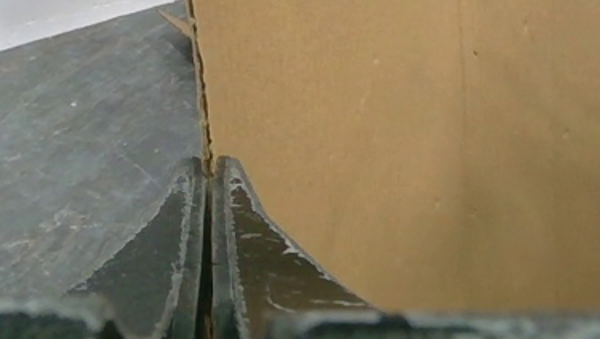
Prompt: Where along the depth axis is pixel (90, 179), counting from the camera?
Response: 0.490 m or so.

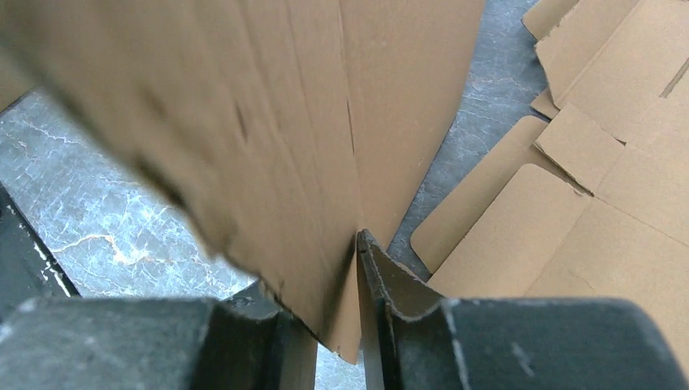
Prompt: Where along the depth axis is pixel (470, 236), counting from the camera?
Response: 0.273 m or so.

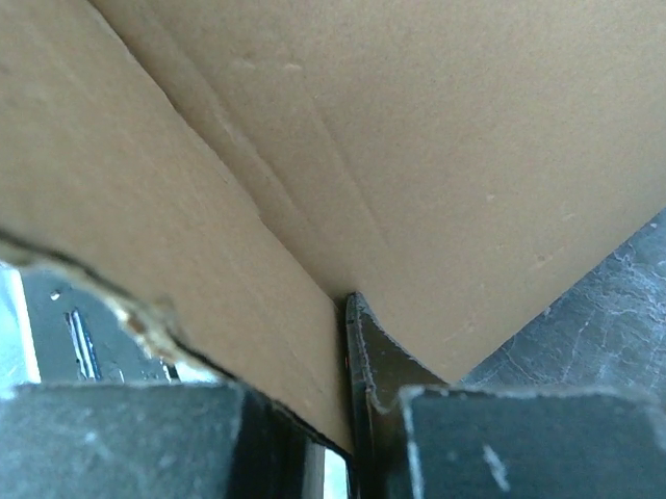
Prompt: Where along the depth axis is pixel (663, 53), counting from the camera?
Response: 0.143 m or so.

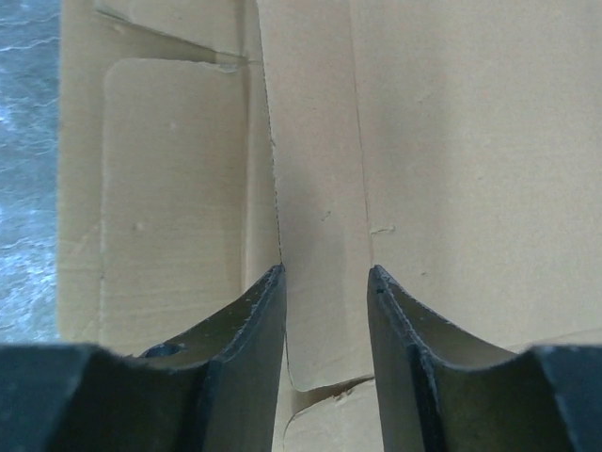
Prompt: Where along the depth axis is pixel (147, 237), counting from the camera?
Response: 0.165 m or so.

